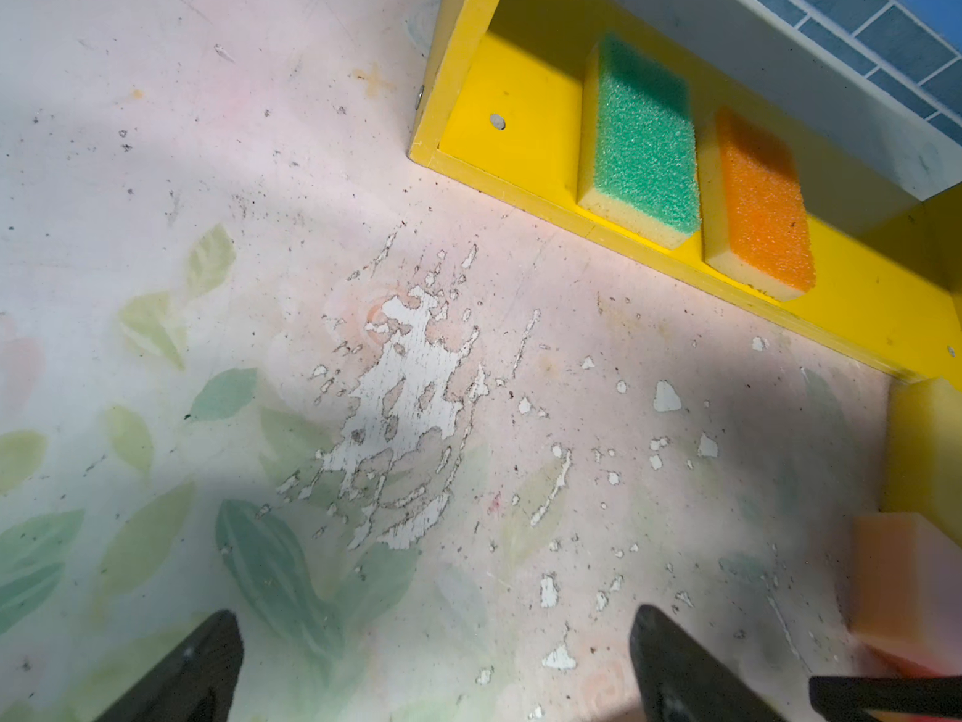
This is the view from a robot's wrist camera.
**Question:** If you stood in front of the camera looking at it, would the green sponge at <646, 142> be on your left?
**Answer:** yes

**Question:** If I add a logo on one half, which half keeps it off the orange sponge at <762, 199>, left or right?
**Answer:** left

